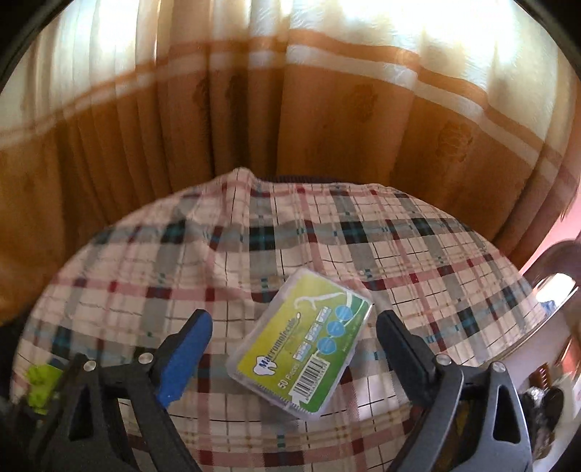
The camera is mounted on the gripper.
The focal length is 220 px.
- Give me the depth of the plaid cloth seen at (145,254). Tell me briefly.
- Approximately 150 mm.
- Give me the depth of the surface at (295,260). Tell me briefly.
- Approximately 165 mm.
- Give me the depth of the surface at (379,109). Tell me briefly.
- Approximately 286 mm.
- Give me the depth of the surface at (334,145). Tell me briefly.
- Approximately 378 mm.
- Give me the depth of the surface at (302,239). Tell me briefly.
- Approximately 176 mm.
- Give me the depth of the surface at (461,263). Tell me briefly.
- Approximately 175 mm.
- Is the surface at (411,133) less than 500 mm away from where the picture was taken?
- Yes
